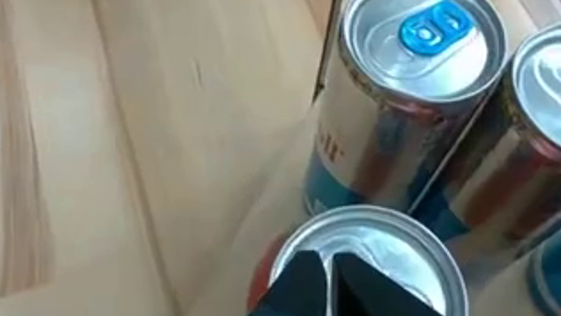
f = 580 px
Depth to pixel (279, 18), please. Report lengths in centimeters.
Looks like 41.1 cm.
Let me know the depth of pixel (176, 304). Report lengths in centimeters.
Somewhere near 31.5 cm.
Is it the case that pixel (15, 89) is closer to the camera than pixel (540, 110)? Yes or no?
no
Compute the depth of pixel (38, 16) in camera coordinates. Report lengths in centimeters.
Maybe 40.1 cm.
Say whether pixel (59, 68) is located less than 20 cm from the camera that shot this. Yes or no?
no
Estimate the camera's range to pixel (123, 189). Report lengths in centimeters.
Maybe 34.5 cm.
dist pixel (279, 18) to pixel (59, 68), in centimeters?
~15.3 cm
